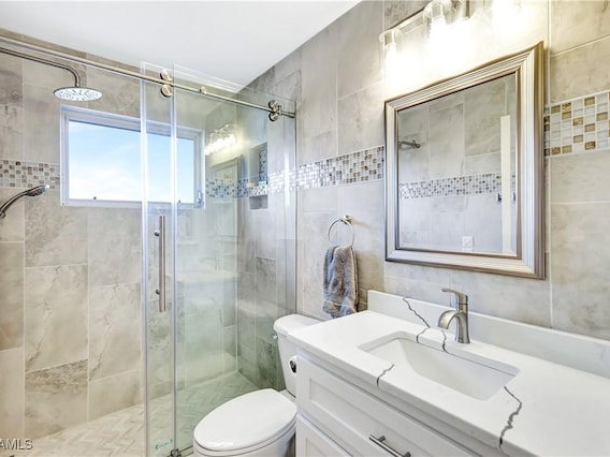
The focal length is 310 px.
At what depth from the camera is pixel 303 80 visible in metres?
1.96

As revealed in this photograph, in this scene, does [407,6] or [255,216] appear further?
[255,216]

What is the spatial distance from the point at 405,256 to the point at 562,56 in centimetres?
86

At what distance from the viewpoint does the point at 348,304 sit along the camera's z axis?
1540 millimetres

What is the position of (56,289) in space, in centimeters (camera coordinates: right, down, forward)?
(-158, 39, 196)

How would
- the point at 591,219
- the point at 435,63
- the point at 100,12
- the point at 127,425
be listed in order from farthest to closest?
the point at 127,425 → the point at 100,12 → the point at 435,63 → the point at 591,219

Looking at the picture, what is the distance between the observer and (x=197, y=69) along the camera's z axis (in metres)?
2.27

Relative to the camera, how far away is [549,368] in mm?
937

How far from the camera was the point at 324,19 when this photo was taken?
1.73 m

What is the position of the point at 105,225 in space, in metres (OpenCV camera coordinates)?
(-1.37, -0.02, 2.13)

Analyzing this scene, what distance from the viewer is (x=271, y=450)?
136 centimetres

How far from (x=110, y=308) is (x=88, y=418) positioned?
73 centimetres

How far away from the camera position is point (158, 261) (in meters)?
1.70

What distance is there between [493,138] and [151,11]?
1.78 metres

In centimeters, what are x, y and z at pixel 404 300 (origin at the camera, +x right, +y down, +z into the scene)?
(44, 32, 139)

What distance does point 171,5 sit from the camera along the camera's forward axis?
1.60m

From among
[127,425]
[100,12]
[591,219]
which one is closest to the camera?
[591,219]

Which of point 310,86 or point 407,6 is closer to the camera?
point 407,6

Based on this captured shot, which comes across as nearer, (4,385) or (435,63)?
(435,63)

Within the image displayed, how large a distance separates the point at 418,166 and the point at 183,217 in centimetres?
123

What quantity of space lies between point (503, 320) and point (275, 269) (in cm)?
131

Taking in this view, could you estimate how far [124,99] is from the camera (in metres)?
2.20

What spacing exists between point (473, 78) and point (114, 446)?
2.69 metres
